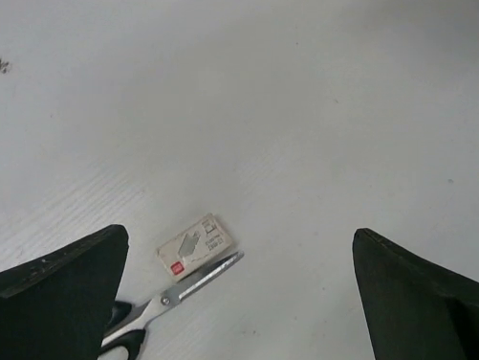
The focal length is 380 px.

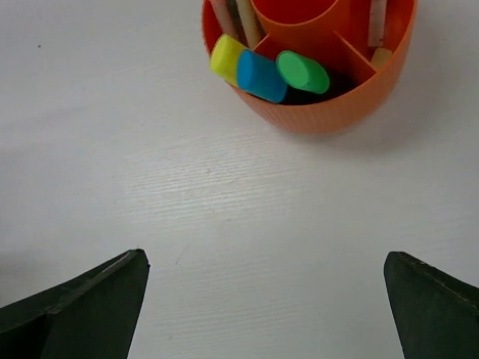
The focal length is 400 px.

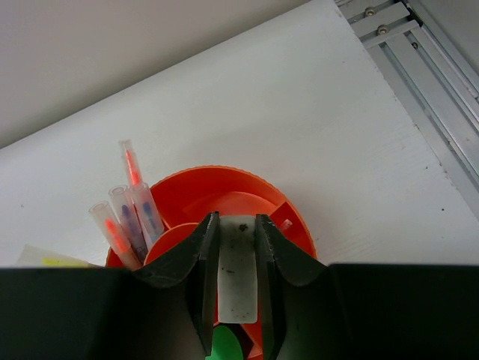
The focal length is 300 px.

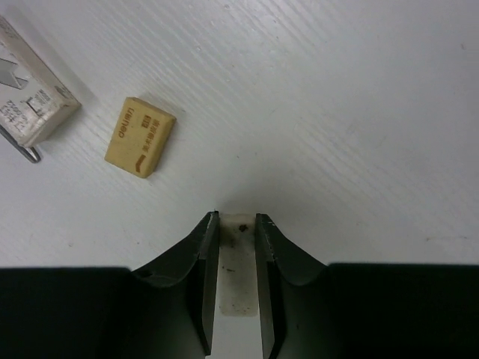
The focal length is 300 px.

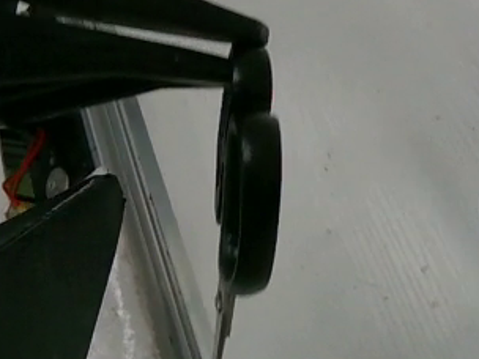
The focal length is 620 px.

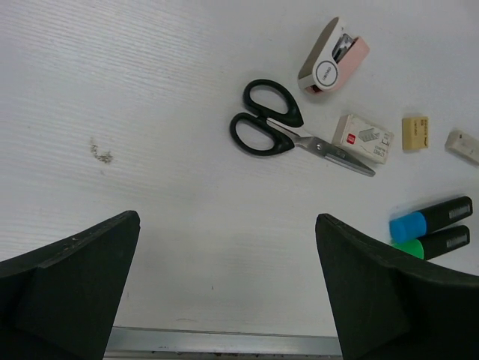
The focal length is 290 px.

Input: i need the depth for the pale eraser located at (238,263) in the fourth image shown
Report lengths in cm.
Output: Relative to the camera, the pale eraser located at (238,263) in the fourth image shown sits at a depth of 14.6 cm.
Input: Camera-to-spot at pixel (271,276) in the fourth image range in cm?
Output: The spot at pixel (271,276) in the fourth image sits 6.9 cm from the camera.
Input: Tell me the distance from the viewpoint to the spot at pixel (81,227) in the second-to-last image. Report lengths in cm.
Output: The distance from the camera to the spot at pixel (81,227) in the second-to-last image is 13.0 cm.
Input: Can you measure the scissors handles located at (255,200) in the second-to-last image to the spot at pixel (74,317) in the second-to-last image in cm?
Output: The direct distance between the scissors handles located at (255,200) in the second-to-last image and the spot at pixel (74,317) in the second-to-last image works out to 4.2 cm.
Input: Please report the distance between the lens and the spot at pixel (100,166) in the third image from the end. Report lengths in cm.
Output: The range from the camera to the spot at pixel (100,166) in the third image from the end is 15.2 cm.
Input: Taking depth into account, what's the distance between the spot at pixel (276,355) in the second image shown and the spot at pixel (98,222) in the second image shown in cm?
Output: The Euclidean distance from the spot at pixel (276,355) in the second image shown to the spot at pixel (98,222) in the second image shown measures 21.5 cm.
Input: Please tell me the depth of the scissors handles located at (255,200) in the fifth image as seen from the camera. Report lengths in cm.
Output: The z-distance from the camera to the scissors handles located at (255,200) in the fifth image is 13.4 cm.
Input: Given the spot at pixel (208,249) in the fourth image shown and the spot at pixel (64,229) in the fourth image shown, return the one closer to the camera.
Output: Between the spot at pixel (208,249) in the fourth image shown and the spot at pixel (64,229) in the fourth image shown, the one closer to the camera is the spot at pixel (208,249) in the fourth image shown.
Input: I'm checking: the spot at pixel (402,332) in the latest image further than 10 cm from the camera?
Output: No
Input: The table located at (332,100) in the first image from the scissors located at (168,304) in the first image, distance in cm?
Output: Measured in 3D, the distance from the table located at (332,100) in the first image to the scissors located at (168,304) in the first image is 23.2 cm.
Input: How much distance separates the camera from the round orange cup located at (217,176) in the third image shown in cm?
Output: The camera is separated from the round orange cup located at (217,176) in the third image shown by 24.5 cm.
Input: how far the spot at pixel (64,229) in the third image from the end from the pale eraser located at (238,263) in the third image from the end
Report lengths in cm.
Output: The actual distance between the spot at pixel (64,229) in the third image from the end and the pale eraser located at (238,263) in the third image from the end is close to 10.0 cm.
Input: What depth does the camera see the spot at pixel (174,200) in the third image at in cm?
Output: The depth of the spot at pixel (174,200) in the third image is 25.2 cm.
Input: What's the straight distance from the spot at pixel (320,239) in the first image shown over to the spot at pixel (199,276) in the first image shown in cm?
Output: The distance from the spot at pixel (320,239) in the first image shown to the spot at pixel (199,276) in the first image shown is 10.6 cm.
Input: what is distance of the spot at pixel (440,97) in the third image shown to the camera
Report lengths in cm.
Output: Seen from the camera, the spot at pixel (440,97) in the third image shown lies at a depth of 30.1 cm.
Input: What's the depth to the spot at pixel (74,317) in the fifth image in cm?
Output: The photo places the spot at pixel (74,317) in the fifth image at a depth of 12.8 cm.
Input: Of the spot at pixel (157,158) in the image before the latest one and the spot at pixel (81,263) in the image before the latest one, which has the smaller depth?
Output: Of the spot at pixel (157,158) in the image before the latest one and the spot at pixel (81,263) in the image before the latest one, the one in front from the camera's view is the spot at pixel (81,263) in the image before the latest one.
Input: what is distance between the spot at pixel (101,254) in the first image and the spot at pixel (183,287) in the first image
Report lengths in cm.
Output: Taking depth into account, the spot at pixel (101,254) in the first image and the spot at pixel (183,287) in the first image are 17.9 cm apart.
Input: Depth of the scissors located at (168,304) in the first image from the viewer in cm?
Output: Relative to the camera, the scissors located at (168,304) in the first image sits at a depth of 29.1 cm.
